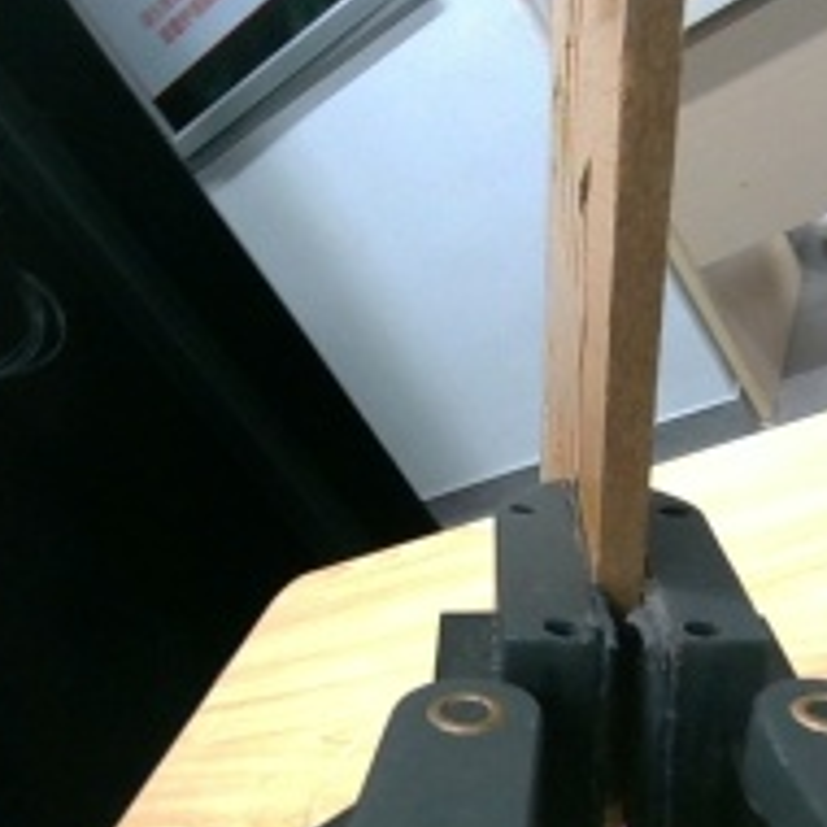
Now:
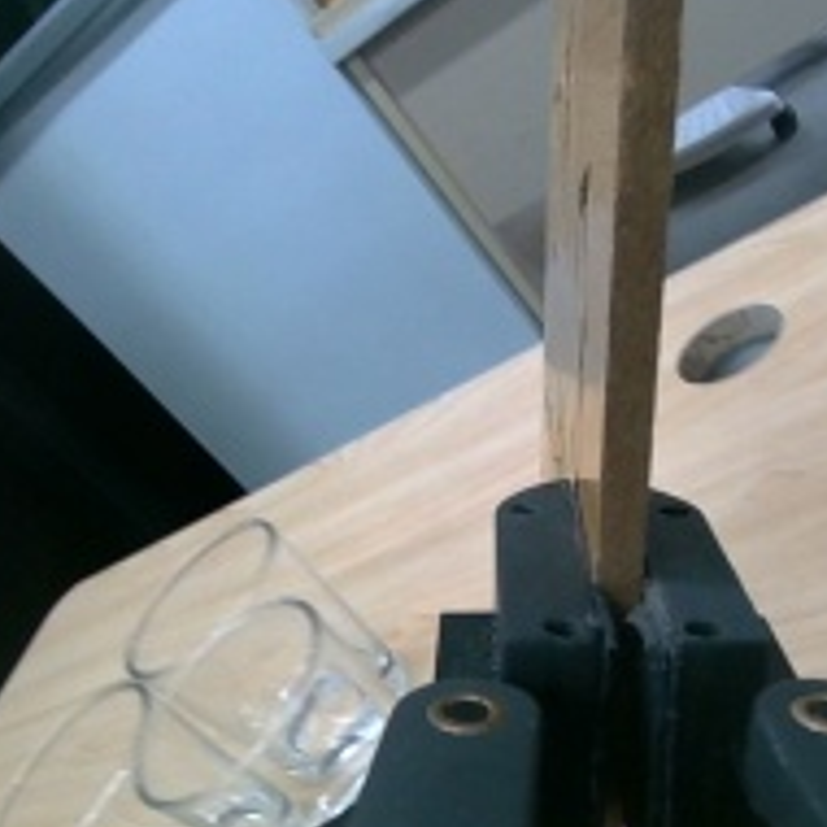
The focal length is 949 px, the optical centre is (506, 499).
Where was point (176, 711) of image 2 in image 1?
hidden
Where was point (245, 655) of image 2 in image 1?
hidden
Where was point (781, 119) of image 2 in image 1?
out of view
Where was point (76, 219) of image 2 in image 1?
[299, 219]
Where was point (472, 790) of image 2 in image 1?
on the gripper
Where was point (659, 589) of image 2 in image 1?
on the gripper
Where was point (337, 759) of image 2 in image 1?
hidden
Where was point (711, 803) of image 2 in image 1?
on the gripper
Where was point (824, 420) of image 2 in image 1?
out of view
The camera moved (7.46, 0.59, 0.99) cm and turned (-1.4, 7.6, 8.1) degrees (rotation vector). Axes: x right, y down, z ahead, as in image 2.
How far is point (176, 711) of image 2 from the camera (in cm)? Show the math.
In image 1: hidden, so can't triangulate
Depth by eye ~ 30.7 cm
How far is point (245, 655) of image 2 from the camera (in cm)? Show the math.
In image 1: hidden, so can't triangulate
Depth by eye ~ 31.3 cm
